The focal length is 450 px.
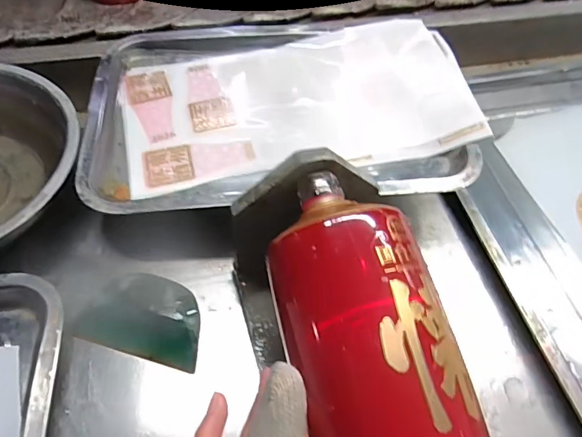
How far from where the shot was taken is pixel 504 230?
39.6cm

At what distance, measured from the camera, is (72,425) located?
291mm

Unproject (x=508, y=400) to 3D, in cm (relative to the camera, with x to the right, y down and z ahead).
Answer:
(15.4, 12.9, 31.6)

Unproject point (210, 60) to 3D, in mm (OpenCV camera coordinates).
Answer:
(-78, -151, 428)

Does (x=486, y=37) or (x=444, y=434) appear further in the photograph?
(x=486, y=37)

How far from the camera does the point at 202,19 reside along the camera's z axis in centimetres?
49.6

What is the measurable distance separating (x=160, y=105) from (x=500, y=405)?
1.176 feet

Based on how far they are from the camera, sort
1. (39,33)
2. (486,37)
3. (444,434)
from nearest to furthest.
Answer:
1. (444,434)
2. (39,33)
3. (486,37)

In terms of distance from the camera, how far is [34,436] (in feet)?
0.871

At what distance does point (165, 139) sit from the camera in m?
0.373

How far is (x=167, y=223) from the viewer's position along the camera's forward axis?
36.7 cm

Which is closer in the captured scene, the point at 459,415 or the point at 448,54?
the point at 459,415

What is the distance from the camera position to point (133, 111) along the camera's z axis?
1.271ft

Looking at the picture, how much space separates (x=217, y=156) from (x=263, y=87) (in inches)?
3.44

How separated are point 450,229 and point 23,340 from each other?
348mm

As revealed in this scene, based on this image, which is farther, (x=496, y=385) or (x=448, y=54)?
(x=448, y=54)

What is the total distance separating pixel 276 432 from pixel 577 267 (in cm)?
34.5

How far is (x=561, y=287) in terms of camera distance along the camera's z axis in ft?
1.200

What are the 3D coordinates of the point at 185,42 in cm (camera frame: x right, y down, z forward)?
(-10.5, -17.5, 44.5)

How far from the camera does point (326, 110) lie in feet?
1.307

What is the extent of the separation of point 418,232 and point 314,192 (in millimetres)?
174

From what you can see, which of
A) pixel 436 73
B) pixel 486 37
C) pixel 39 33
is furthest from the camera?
pixel 486 37

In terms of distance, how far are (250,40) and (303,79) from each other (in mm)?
79
